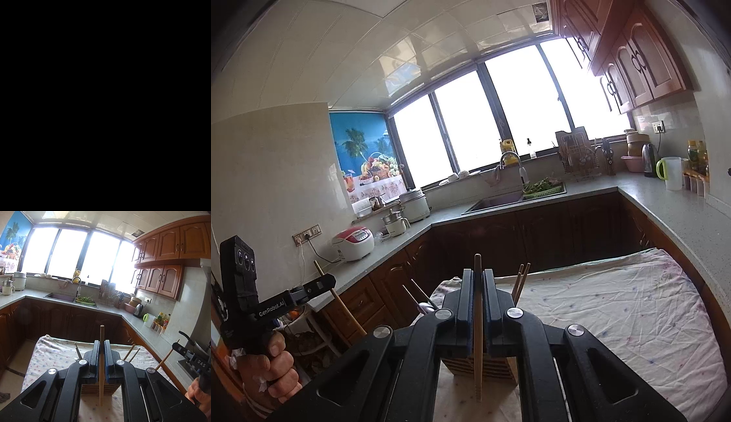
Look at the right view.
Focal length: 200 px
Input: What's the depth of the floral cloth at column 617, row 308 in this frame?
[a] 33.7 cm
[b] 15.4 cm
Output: a
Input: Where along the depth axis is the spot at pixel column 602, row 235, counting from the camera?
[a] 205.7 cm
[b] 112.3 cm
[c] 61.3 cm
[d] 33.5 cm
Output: b
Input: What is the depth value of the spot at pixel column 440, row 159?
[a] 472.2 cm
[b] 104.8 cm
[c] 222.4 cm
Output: c
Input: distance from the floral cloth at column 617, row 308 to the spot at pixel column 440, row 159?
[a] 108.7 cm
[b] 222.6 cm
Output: b
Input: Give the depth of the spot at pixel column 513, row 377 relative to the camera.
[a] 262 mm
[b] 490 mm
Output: a
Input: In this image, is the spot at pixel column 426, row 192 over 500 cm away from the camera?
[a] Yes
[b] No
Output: b
